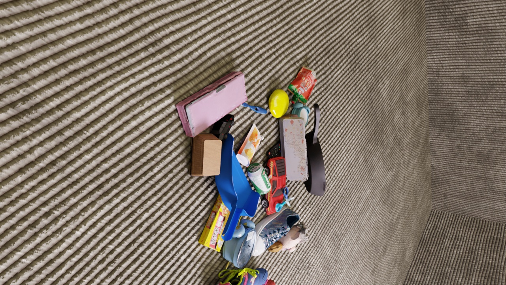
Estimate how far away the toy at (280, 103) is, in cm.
117.4
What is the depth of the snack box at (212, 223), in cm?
102.2
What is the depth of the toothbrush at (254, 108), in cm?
109.8
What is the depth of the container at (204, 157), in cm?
91.5
